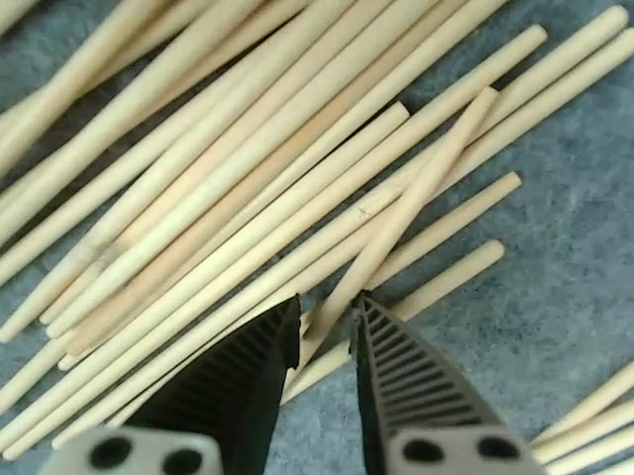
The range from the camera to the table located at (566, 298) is 5.2 inches.
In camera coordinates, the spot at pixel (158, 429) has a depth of 3.1 inches.
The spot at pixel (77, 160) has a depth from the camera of 4.2 inches.
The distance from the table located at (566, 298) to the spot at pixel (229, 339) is 3.8 inches.
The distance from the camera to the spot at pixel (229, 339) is 4.2 inches.
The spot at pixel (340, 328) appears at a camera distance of 5.4 inches.
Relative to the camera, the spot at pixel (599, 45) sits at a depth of 3.9 inches.
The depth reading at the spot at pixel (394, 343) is 4.2 inches.
